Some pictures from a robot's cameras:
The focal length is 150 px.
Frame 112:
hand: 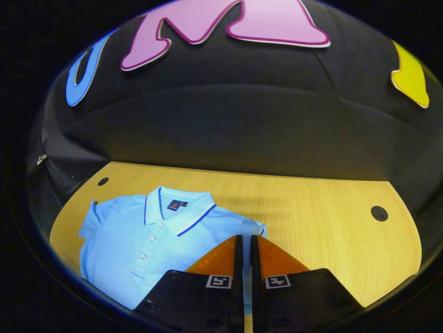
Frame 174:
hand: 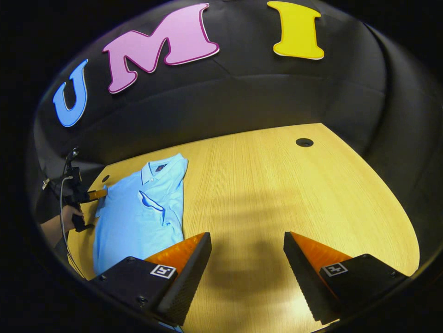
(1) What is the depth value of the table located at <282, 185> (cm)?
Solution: around 28 cm
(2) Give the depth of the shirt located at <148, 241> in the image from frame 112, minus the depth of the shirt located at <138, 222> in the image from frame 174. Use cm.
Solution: -7 cm
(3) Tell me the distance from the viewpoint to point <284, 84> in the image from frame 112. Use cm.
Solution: around 17 cm
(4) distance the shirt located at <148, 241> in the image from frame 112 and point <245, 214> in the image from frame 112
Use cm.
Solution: around 20 cm
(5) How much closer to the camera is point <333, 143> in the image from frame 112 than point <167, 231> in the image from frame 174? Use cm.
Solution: 4 cm
